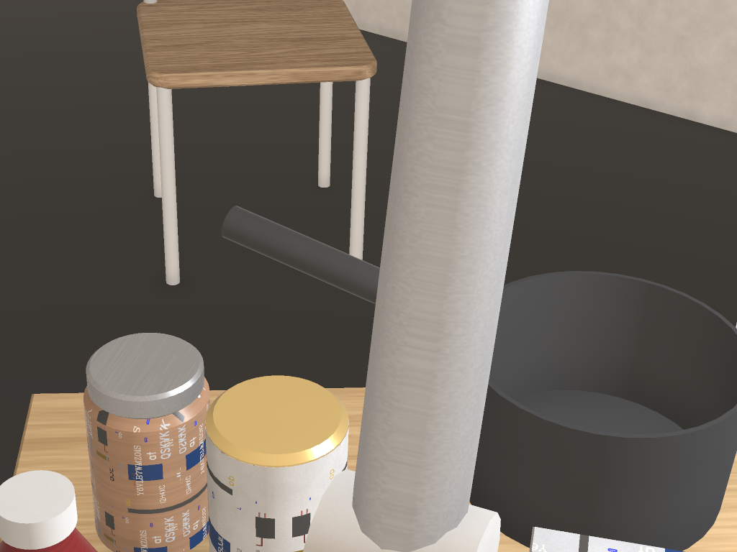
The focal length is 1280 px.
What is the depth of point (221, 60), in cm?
243.1
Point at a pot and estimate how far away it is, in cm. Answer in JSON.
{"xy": [586, 379], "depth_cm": 86.1}
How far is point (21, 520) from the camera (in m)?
0.47
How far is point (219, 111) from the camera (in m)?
3.34
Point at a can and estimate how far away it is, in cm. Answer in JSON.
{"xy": [271, 461], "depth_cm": 63.1}
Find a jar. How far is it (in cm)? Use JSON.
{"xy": [147, 443], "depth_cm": 66.8}
